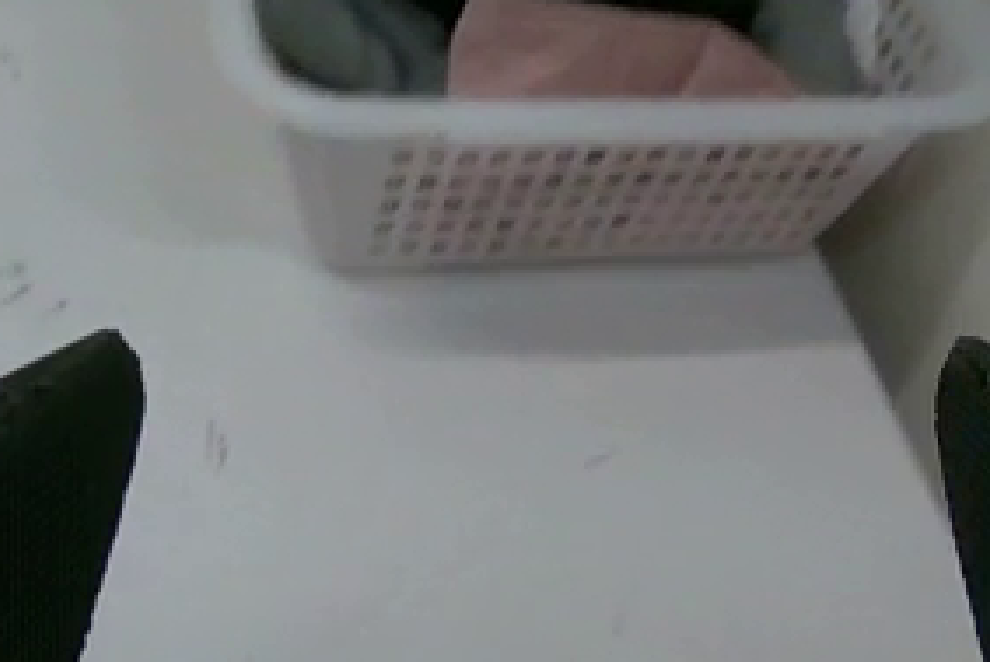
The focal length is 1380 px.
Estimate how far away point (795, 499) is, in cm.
44.7
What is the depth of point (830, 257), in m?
0.57
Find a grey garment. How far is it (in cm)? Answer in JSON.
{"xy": [341, 33], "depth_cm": 44.4}
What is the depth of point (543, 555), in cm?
41.3
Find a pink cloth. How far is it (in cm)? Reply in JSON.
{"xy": [522, 43], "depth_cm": 41.7}
